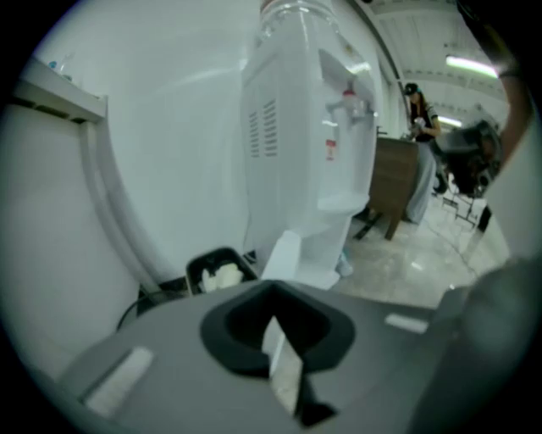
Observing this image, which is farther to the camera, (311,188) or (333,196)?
(333,196)

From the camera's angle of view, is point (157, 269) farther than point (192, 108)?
Yes

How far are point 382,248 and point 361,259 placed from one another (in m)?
0.261

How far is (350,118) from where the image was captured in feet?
0.751

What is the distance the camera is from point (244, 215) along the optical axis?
0.527m

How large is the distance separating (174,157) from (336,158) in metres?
0.444

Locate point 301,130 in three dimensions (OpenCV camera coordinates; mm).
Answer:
(47, -135, 175)

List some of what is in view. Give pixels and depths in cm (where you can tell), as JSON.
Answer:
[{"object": "door", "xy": [284, 253]}, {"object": "dispenser", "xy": [296, 153], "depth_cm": 20.0}, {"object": "bin", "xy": [215, 269], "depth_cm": 44.1}]

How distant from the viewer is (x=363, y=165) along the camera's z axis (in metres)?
0.313

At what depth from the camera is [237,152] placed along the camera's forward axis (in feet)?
1.352

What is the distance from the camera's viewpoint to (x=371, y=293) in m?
0.483

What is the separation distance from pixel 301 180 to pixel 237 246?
0.456 meters

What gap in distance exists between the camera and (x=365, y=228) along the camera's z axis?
3.220 feet

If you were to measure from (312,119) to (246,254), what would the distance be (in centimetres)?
59.1

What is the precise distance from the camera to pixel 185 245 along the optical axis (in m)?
0.428

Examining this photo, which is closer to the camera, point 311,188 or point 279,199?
point 311,188

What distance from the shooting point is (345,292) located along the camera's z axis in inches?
20.06

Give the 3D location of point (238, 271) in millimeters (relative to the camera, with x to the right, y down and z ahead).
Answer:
(-110, 180, 393)
